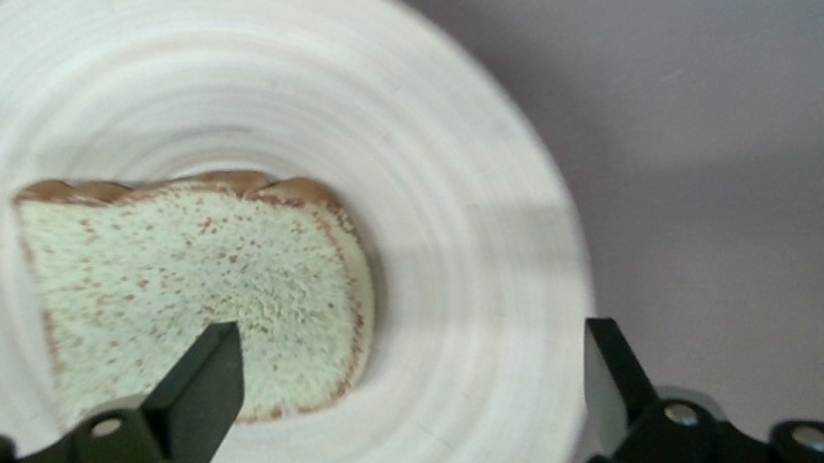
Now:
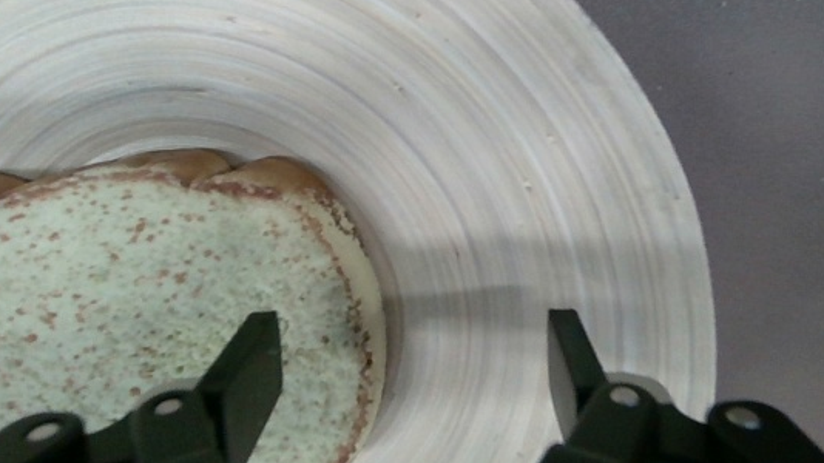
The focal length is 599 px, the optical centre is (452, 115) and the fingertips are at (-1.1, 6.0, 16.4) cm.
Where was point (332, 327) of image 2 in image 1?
[335, 296]
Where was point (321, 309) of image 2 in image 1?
[328, 284]
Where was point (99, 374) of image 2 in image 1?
[174, 324]
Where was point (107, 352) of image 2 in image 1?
[181, 309]
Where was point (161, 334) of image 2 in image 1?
[218, 298]
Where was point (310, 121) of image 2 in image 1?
[325, 153]
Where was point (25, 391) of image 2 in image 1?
[124, 334]
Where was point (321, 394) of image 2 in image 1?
[327, 344]
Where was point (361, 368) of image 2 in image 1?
[355, 326]
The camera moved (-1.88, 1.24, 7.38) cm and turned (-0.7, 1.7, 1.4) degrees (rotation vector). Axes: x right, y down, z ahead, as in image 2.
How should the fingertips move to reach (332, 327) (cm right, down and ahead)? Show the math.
Same point in image 1: (335, 296)
Lens distortion: small
With the camera's turn undone = (335, 296) rotated by (0.7, -1.7, -1.4) degrees = (321, 292)
Disparity in y = 292 - 327 = -35 px
Pixels from centre = 292 - 115 = 177 px
Depth = (focal length * move down - pixels from centre * move ahead) / disparity = (599 * 1.24 - 177 * 7.38) / (-35) = (742.76 - 1306.26) / (-35) = -563.5 / (-35) = 16.1 cm
Right of the camera = (x - centre x) * depth / focal length = (332 - 452) * 16.1 / 599 = -3.2 cm
Down from the camera = (y - centre y) * depth / focal length = (327 - 115) * 16.1 / 599 = 5.7 cm
From the fingertips = (right, down, depth) - fingertips = (-3.2, 5.7, 16.1) - (-1.1, 6.0, 16.4) = (-2.1, -0.3, -0.3) cm
Is that point where the fingertips would close? maybe
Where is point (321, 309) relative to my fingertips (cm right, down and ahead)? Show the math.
Same point in image 1: (328, 284)
Lens distortion: small
With the camera's turn undone = (328, 284) rotated by (0.7, -1.7, -1.4) degrees = (314, 280)
Disparity in y = 280 - 309 = -29 px
Pixels from centre = 280 - 115 = 165 px
Depth = (focal length * move down - pixels from centre * move ahead) / disparity = (599 * 1.24 - 165 * 7.38) / (-29) = (742.76 - 1217.7) / (-29) = -474.94 / (-29) = 16.4 cm
Right of the camera = (x - centre x) * depth / focal length = (321 - 452) * 16.4 / 599 = -3.6 cm
Down from the camera = (y - centre y) * depth / focal length = (309 - 115) * 16.4 / 599 = 5.3 cm
From the fingertips = (right, down, depth) - fingertips = (-3.6, 5.3, 16.4) - (-1.1, 6.0, 16.4) = (-2.5, -0.7, 0.0) cm
Is that point where the fingertips would close? maybe
